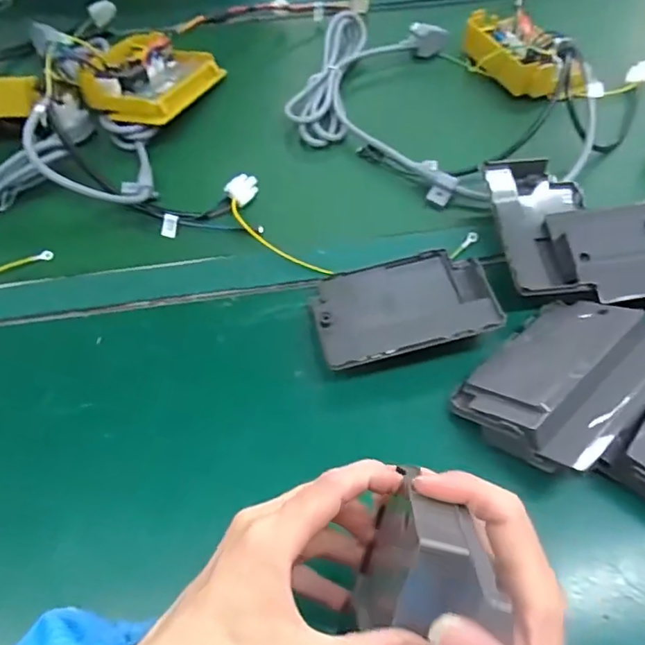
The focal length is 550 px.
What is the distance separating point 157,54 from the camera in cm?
61.5

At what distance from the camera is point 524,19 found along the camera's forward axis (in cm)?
63.7

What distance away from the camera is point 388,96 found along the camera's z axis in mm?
644

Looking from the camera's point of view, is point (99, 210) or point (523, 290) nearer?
point (523, 290)

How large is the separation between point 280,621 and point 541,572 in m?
0.11

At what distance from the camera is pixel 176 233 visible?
496mm

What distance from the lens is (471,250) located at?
468mm

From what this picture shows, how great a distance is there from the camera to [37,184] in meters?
0.52

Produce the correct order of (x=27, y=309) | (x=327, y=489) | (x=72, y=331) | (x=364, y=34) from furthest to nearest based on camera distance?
(x=364, y=34)
(x=27, y=309)
(x=72, y=331)
(x=327, y=489)

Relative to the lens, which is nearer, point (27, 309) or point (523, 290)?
point (523, 290)

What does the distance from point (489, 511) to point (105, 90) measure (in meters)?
0.53

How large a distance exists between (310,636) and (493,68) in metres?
0.60

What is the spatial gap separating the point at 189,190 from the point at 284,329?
0.27 meters

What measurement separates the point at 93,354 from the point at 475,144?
1.545ft

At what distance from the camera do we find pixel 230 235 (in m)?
0.49

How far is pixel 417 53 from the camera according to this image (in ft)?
2.17

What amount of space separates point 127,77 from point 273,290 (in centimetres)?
29.8

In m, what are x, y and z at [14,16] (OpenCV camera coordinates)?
(-0.431, -0.429, 0.778)

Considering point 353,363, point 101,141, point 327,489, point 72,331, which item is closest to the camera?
point 327,489

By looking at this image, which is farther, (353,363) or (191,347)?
(191,347)

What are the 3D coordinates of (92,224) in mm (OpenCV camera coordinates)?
(-208, -89, 501)

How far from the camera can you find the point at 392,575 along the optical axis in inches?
11.54

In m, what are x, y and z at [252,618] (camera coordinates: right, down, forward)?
(-0.028, 0.118, 0.221)
